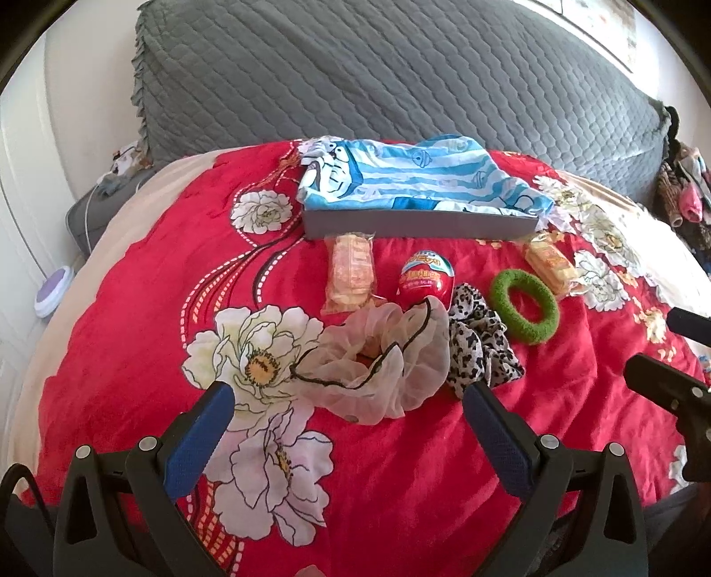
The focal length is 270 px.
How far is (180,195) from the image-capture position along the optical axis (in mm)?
387

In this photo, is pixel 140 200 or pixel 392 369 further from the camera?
pixel 140 200

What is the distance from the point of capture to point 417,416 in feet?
0.560

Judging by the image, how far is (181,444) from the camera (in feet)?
0.209

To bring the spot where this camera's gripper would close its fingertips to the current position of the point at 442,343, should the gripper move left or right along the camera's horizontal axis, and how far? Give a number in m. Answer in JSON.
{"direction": "right", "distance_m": 0.056}

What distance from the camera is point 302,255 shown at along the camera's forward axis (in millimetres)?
292

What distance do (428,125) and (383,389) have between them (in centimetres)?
68.9

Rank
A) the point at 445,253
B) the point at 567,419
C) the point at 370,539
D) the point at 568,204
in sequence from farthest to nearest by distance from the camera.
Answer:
the point at 568,204
the point at 445,253
the point at 567,419
the point at 370,539

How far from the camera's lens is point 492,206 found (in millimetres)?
354

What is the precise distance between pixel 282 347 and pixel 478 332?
6.29 inches

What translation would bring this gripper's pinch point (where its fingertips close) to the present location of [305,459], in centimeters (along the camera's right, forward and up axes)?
(-2.8, 1.6, -6.0)

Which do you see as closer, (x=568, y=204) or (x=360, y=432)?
(x=360, y=432)

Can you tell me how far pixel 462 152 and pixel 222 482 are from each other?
540 mm

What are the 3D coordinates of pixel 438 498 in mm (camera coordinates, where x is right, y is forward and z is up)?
(54, 132, -120)

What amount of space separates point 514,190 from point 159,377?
454mm

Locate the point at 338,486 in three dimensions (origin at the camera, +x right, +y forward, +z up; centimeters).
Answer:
(-0.8, 14.4, -11.4)

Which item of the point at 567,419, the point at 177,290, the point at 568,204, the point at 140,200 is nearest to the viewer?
the point at 567,419

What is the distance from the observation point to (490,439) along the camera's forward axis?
0.266 ft

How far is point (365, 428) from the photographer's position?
167 mm

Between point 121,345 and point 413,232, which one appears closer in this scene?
point 121,345

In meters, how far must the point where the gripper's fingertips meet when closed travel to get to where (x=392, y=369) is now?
0.033

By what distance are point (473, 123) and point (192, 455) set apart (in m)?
0.826

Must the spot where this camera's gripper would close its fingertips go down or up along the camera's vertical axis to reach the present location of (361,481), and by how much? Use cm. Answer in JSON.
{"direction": "down", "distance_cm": 7.6}

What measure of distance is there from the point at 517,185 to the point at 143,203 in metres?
0.651

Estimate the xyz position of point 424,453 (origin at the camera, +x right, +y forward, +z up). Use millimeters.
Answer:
(46, 152, -95)

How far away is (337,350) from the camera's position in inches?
7.18

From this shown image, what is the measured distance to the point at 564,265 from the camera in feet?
0.775
